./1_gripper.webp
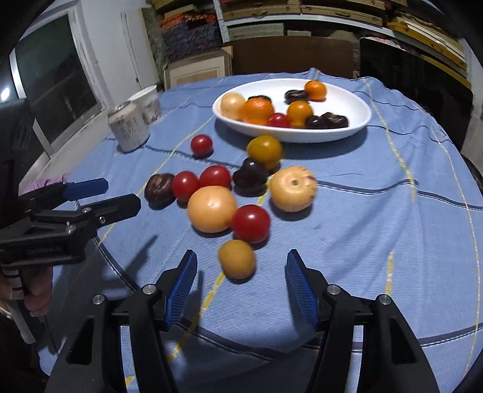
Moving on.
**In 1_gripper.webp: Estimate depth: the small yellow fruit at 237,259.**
11.8 centimeters

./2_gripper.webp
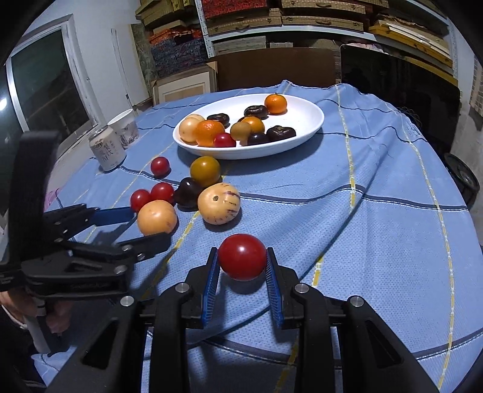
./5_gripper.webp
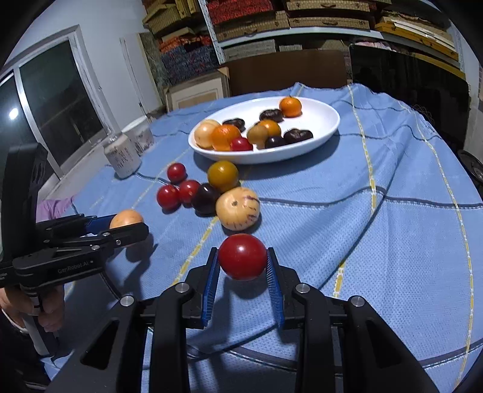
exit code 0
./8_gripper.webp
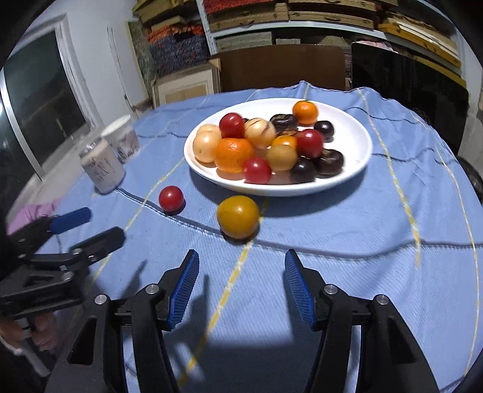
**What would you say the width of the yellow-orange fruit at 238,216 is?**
3.6 centimeters

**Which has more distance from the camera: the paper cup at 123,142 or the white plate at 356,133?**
the paper cup

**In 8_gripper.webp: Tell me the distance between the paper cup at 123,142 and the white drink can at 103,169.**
8.4 centimeters

